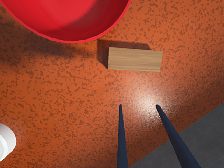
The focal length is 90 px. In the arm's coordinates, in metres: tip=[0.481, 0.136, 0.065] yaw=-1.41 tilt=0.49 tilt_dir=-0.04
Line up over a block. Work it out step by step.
Block: pixel (134, 59)
Where the gripper would land: (122, 87)
Error right in the image ≈ 0.015 m
Error up in the image ≈ 0.057 m
Image right, in the arm's axes = (cos(yaw), sin(yaw)) = (cos(-1.41), sin(-1.41)) = (0.160, -0.987)
Image up, in the arm's axes = (-sin(yaw), cos(yaw)) = (0.987, 0.160)
Move = error right × image right + error up × image up = 0.015 × (0.160, -0.987) + 0.057 × (0.987, 0.160) = (0.059, -0.006) m
Goal = tip + move = (0.481, 0.136) + (0.059, -0.006) = (0.540, 0.130) m
Distance to move = √(0.059² + (-0.006)²) = 0.059 m
Lined up already (within 0.02 m)? 0.059 ≥ 0.02, so no
